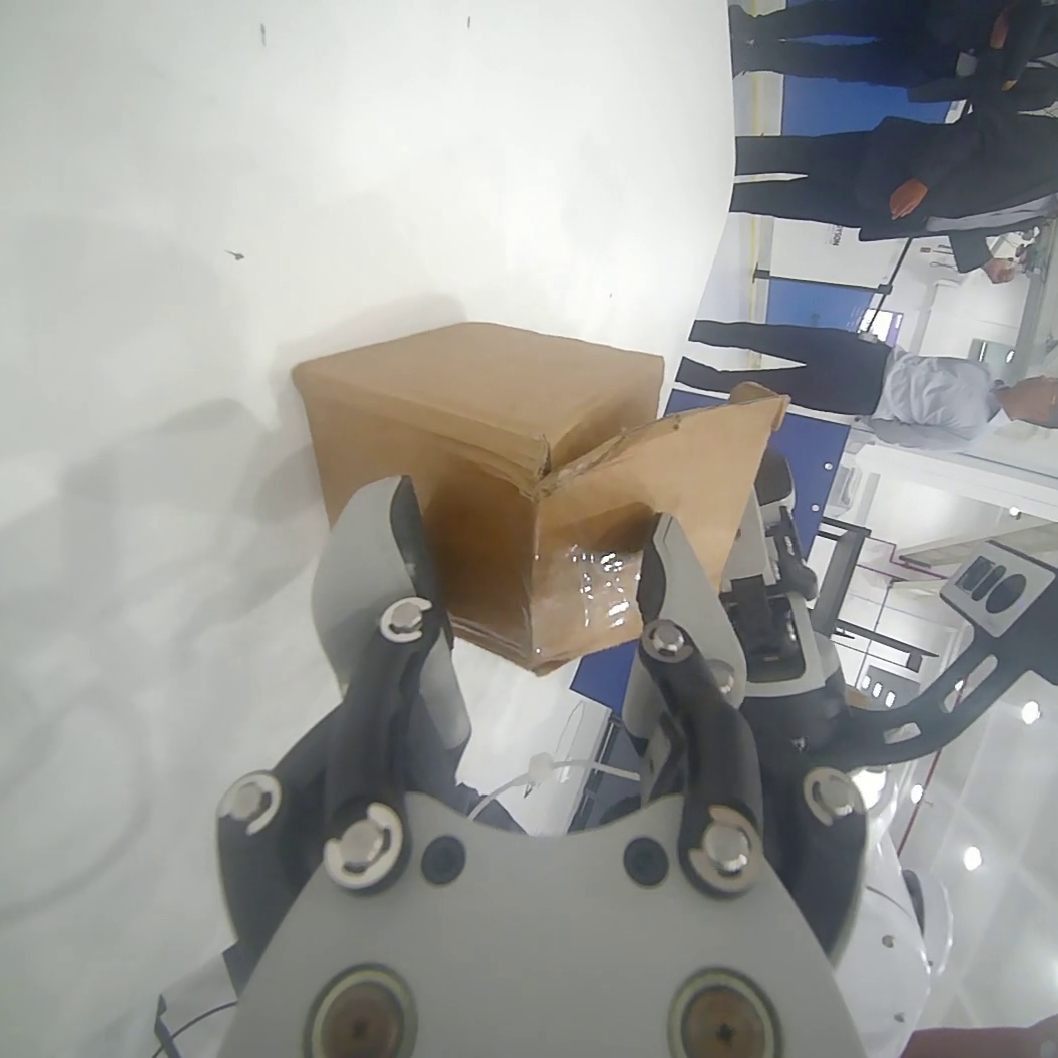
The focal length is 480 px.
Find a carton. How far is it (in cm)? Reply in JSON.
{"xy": [491, 431], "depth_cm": 10.6}
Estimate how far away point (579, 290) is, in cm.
26.3
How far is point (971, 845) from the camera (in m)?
4.442
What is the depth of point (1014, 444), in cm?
410.2
